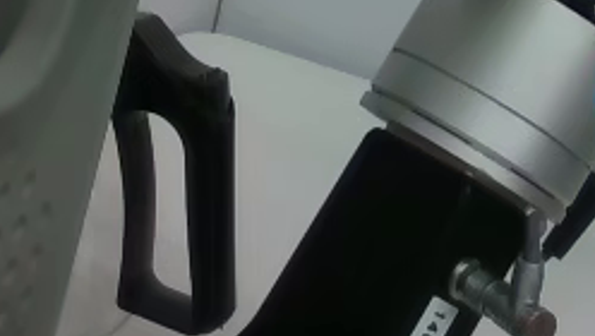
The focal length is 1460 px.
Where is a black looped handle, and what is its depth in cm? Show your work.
Position in the image: (169, 82)
Opposite edges: (172, 31), (177, 329)
Apparent size = √((177 − 172)² + (329 − 31)²) = 298 px
Physical size ≈ 10.4 cm
Distance from the camera = focal length × physical size ÷ apparent size = 1460 × 10.4 ÷ 298 = 51.0 cm
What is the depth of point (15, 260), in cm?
31.9
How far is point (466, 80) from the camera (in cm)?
34.4
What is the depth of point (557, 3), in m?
0.347
